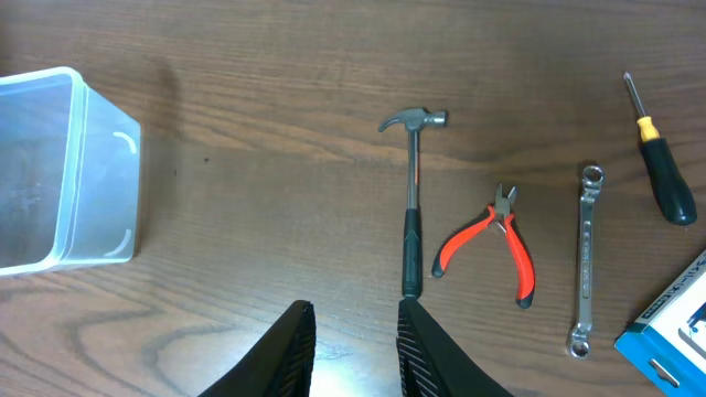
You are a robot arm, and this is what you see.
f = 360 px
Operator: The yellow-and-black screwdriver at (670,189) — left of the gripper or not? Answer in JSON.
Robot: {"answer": false}
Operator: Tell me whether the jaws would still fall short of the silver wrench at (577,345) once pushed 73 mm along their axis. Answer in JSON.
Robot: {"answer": true}
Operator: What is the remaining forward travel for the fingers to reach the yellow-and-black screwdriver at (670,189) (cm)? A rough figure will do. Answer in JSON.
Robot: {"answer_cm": 21}
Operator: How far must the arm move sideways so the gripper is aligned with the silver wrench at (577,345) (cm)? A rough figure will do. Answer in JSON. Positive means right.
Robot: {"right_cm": 19}
